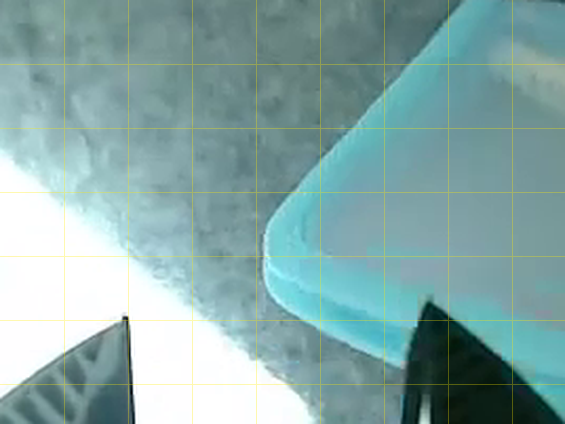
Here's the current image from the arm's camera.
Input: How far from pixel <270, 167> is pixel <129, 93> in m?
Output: 0.056
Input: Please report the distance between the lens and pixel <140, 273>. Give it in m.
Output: 0.301
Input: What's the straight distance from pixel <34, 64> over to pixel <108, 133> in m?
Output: 0.039
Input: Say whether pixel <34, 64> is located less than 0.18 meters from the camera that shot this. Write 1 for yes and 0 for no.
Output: 0
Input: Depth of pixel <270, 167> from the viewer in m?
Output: 0.295
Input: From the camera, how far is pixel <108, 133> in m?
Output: 0.311
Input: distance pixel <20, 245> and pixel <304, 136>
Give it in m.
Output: 0.102
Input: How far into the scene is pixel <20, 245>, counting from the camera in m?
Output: 0.312
